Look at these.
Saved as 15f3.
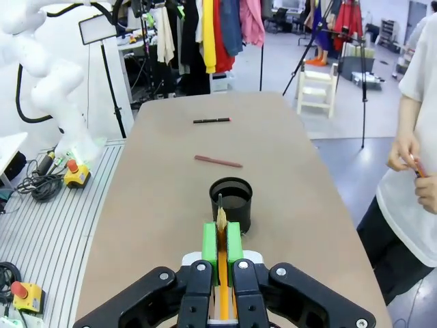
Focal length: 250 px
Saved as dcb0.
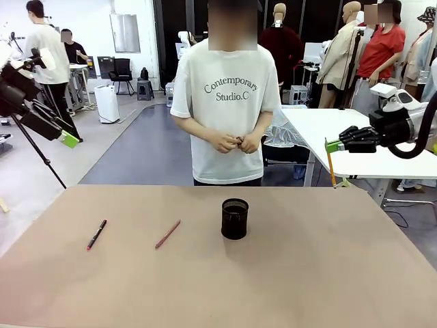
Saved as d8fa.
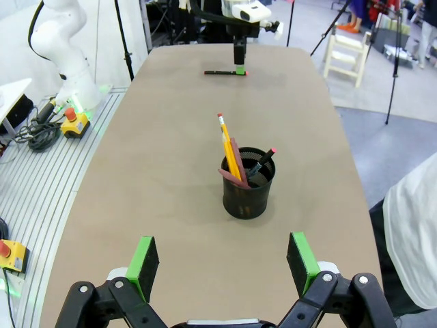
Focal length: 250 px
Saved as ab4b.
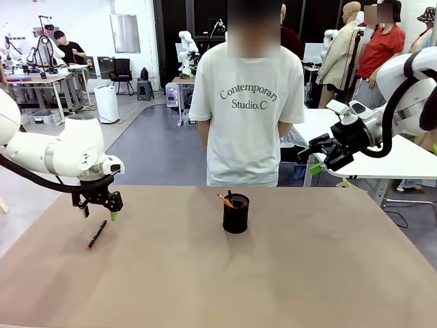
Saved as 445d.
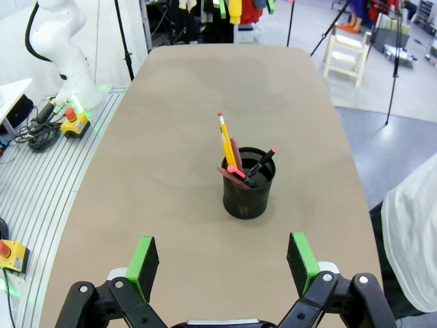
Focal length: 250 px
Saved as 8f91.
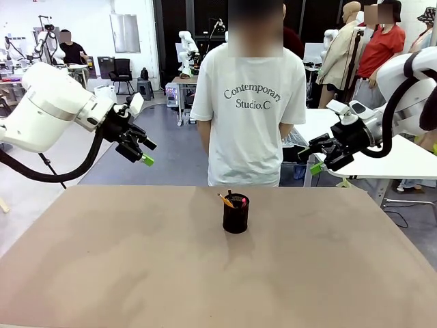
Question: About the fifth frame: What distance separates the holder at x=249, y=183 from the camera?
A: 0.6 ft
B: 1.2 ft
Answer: B: 1.2 ft

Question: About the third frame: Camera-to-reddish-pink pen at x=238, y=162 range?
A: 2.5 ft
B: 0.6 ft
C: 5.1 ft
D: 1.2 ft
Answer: D: 1.2 ft

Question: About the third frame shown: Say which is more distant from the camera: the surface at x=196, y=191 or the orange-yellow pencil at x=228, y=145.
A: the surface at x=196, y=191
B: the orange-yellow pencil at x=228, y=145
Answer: A: the surface at x=196, y=191

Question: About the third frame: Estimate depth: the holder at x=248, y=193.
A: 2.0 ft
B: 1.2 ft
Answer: B: 1.2 ft

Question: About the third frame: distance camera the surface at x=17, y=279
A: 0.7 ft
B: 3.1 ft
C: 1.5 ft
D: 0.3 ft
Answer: C: 1.5 ft

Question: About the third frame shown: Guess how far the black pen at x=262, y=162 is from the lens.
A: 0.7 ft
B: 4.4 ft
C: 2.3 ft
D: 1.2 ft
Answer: D: 1.2 ft

